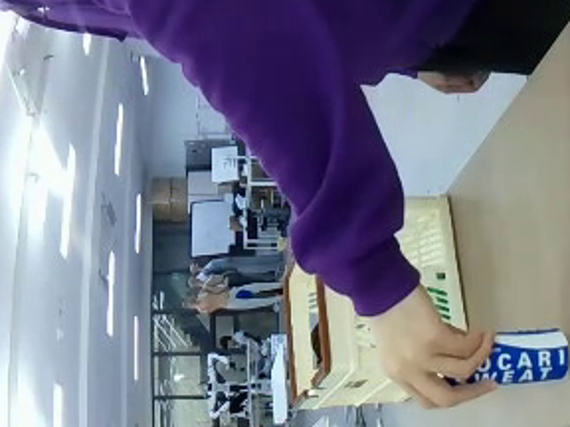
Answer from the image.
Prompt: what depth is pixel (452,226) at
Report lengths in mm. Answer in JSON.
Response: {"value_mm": 1014}

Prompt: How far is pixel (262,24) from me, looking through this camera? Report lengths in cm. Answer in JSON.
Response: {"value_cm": 54.3}

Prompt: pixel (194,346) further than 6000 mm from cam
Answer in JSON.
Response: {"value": false}

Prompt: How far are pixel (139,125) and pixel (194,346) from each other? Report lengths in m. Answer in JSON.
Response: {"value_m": 1.621}

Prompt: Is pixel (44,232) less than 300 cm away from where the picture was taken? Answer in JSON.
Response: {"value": false}

